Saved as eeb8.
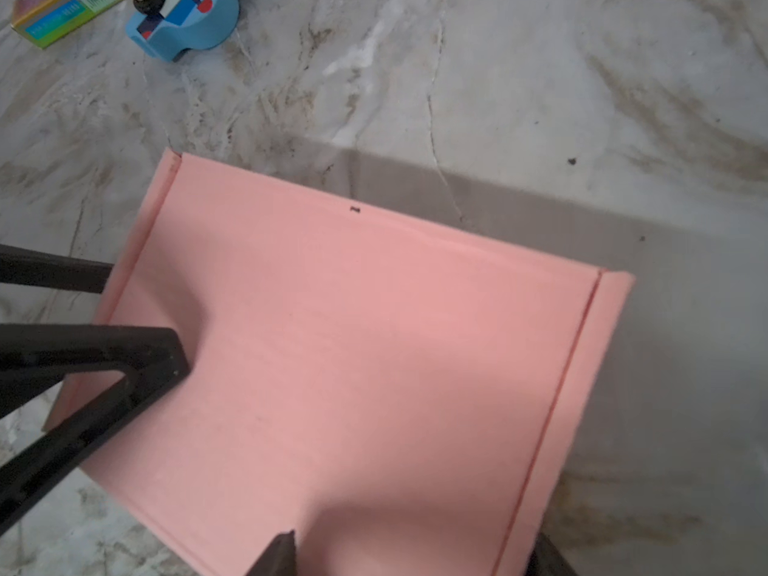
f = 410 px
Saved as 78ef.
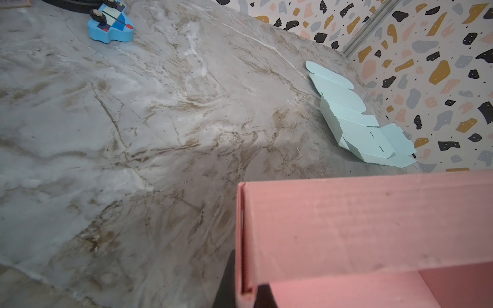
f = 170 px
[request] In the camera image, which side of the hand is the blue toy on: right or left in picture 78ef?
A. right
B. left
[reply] B.
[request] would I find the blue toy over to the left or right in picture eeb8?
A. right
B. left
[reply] B.
